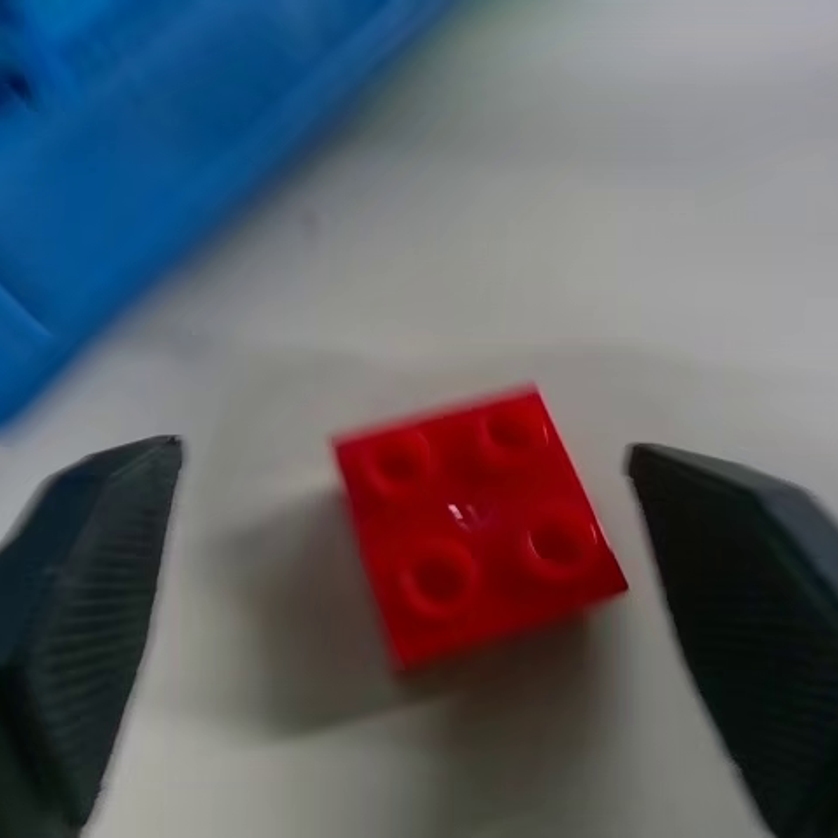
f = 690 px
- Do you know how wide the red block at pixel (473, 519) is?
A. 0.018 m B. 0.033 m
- B
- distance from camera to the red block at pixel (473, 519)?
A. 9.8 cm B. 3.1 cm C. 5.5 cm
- A
